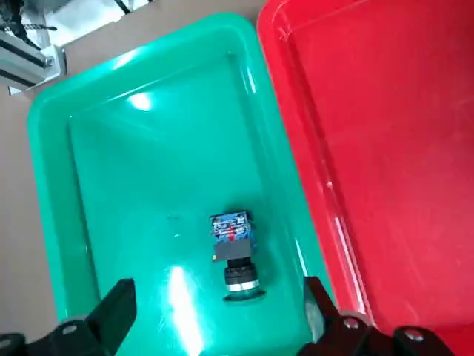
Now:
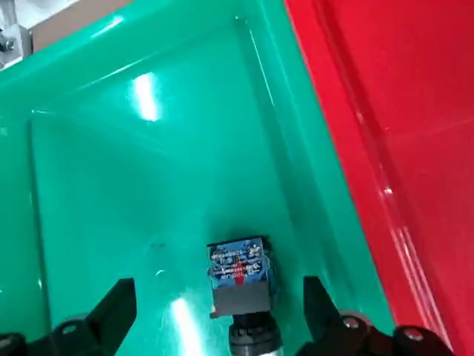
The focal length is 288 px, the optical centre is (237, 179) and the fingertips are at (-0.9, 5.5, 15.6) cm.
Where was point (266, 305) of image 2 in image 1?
[248, 253]
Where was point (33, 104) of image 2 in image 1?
[70, 113]
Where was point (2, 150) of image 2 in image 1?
[50, 147]
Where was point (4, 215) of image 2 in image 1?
[57, 195]
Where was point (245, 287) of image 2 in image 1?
[235, 242]
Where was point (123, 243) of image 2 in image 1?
[147, 215]
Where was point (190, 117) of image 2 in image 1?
[193, 124]
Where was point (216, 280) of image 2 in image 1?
[216, 238]
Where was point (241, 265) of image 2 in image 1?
[232, 228]
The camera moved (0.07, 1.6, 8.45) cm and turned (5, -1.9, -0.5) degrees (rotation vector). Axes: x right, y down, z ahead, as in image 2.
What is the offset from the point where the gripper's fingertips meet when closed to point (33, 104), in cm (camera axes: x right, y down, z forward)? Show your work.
Match in image 1: (70, 113)
Lens distortion: small
Without the rotation = (70, 113) rotated by (-5, 1.9, 0.5) degrees = (85, 139)
Parallax in x = 85 - 33 = 52 px
Pixels from centre = 85 - 237 = -152 px
Depth = (focal length * move right - pixels from centre * move ahead) / parallax = (288 * 0.07 - (-152) * 8.45) / 52 = (20.16 - (-1284.4)) / 52 = 1304.56 / 52 = 25.1 cm
Right of the camera ~ -18.1 cm
Down from the camera ~ -6.6 cm
Offset = (right, down, depth) - fingertips = (-18.1, -6.6, 25.1) - (-0.9, 5.5, 15.6) = (-17.2, -12.1, 9.5) cm
If I closed now, would that point be between the fingertips? no
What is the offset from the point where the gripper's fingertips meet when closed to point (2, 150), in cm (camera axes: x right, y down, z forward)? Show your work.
Match in image 1: (50, 147)
Lens distortion: small
Without the rotation = (50, 147) rotated by (-5, 1.9, 0.5) degrees = (65, 171)
Parallax in x = 65 - 2 = 63 px
Pixels from centre = 65 - 237 = -172 px
Depth = (focal length * move right - pixels from centre * move ahead) / parallax = (288 * 0.07 - (-172) * 8.45) / 63 = (20.16 - (-1453.4)) / 63 = 1473.56 / 63 = 23.4 cm
Right of the camera ~ -19.4 cm
Down from the camera ~ -2.4 cm
Offset = (right, down, depth) - fingertips = (-19.4, -2.4, 23.4) - (-0.9, 5.5, 15.6) = (-18.5, -7.9, 7.8) cm
If I closed now, would that point be between the fingertips? no
